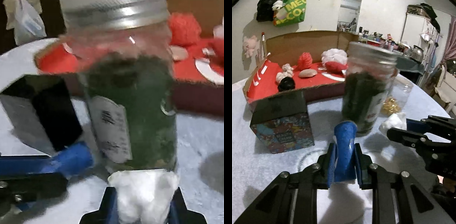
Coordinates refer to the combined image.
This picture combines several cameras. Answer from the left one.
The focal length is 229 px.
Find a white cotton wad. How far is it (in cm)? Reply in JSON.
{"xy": [143, 196], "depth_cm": 10.9}
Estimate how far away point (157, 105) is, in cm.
12.1
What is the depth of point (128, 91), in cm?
11.2
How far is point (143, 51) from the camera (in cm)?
10.3
